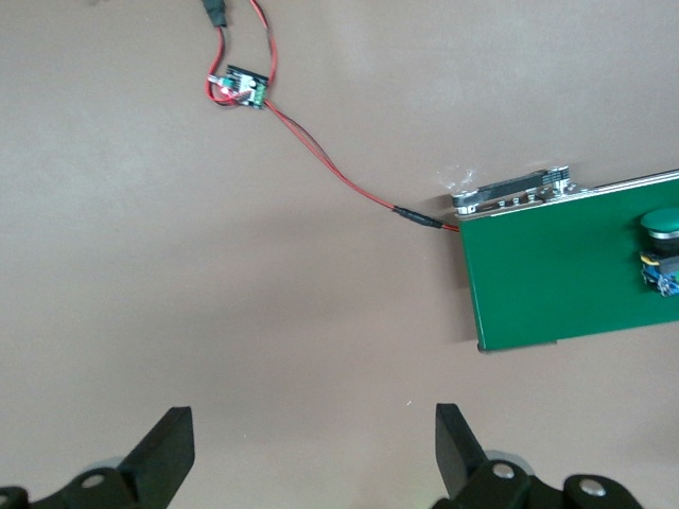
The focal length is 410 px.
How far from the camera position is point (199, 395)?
0.593 metres

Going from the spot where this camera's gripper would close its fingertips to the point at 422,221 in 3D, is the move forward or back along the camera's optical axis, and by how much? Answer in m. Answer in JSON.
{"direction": "forward", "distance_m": 0.319}

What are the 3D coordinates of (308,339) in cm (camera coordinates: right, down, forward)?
(-4.6, 10.8, 54.9)

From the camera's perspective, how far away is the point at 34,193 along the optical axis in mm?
529

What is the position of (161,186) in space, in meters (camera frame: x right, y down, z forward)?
(-0.225, -0.091, 0.508)

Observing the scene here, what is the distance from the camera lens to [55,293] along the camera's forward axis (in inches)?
22.41

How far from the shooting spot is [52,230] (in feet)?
1.777

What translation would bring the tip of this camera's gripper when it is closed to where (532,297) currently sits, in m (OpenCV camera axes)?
(0.207, -0.022, 0.262)

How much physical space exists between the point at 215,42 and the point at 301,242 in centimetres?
24.4

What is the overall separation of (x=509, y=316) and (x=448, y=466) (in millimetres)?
336

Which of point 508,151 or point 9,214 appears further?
point 9,214

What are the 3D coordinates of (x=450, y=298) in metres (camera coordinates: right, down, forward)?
(0.134, 0.049, 0.511)

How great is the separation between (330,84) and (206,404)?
1.536 feet

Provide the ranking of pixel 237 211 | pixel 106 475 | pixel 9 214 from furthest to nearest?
pixel 9 214
pixel 237 211
pixel 106 475

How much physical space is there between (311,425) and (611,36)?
589mm

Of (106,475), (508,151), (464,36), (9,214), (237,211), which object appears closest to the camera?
(106,475)

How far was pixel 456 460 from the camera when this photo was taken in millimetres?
121

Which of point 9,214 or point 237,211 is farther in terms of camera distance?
point 9,214

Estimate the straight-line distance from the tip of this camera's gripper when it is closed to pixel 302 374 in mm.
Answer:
414

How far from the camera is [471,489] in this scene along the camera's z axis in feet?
0.322

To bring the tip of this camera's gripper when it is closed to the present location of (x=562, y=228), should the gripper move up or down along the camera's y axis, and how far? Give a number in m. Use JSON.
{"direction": "up", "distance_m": 0.092}

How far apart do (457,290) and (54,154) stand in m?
0.531

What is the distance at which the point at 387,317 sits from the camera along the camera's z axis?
527 mm

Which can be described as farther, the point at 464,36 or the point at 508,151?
the point at 508,151

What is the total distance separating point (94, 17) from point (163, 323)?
0.378m

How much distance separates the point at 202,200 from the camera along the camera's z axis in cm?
50.8

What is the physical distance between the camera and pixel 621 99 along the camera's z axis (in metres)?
0.427
